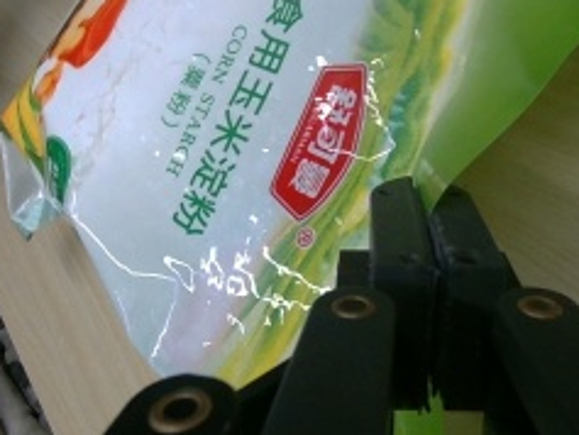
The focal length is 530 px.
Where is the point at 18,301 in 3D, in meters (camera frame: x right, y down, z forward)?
(-0.121, 0.038, 0.262)

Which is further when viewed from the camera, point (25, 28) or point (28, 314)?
point (25, 28)

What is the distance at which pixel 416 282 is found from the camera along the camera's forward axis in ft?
0.246

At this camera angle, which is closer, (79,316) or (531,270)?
(531,270)

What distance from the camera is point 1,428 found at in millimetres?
273

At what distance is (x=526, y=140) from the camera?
0.129 meters

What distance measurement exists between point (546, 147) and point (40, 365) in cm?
21.4

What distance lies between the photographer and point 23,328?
0.253 metres

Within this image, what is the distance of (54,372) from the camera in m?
0.230

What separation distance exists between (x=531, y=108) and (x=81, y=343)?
0.188 metres

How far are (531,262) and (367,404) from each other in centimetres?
8.4

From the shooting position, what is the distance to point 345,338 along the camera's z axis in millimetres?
65

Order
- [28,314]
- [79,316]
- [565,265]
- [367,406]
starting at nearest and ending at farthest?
1. [367,406]
2. [565,265]
3. [79,316]
4. [28,314]

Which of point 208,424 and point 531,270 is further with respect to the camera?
point 531,270

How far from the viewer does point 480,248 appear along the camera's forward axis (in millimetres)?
77

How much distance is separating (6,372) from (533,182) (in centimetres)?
26.9

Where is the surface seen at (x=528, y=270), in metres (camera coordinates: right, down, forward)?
(0.058, 0.013, 0.122)

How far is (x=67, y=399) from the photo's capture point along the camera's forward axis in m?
0.221

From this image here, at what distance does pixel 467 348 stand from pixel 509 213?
0.064 m

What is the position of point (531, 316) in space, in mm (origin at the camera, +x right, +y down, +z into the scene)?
(31, 13, 65)

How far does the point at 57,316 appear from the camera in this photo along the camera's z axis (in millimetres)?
240

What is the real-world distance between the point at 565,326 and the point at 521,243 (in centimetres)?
6.7

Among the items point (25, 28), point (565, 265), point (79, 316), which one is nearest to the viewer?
point (565, 265)
